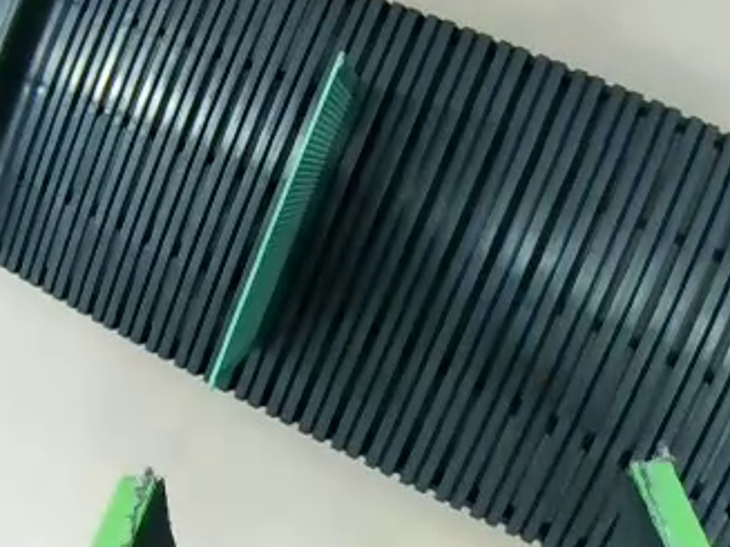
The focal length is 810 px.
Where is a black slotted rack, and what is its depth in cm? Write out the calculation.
Pixel: (559, 282)
Endpoints: (376, 466), (553, 60)
Span in the image = √((553 − 376)² + (466 − 60)²) = 443 px
Real span ≈ 17.7 cm
Depth = focal length × real span / span in the image = 810 × 17.7 / 443 = 32.4 cm
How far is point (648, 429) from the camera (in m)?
0.29
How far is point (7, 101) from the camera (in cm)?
35.6
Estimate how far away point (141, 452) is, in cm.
36.8
